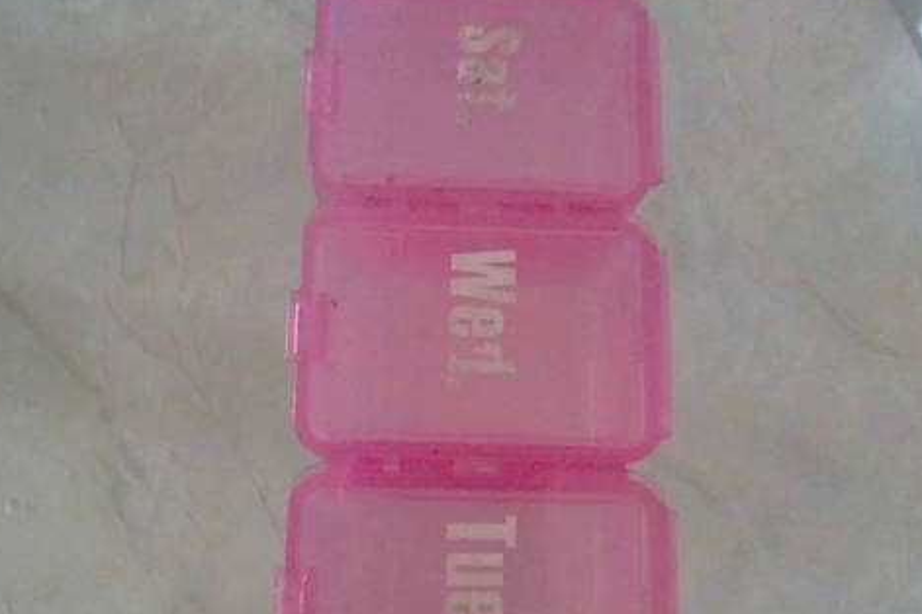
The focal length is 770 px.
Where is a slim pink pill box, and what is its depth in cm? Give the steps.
Position in the image: (476, 607)
Opposite edges: (278, 610), (674, 610)
Apparent size = 674 - 278 = 396 px
True size ≈ 3.8 cm
Distance = focal length × true size / apparent size = 770 × 3.8 / 396 = 7.4 cm
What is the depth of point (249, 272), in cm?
34.0
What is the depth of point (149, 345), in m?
0.32
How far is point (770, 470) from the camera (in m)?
0.36
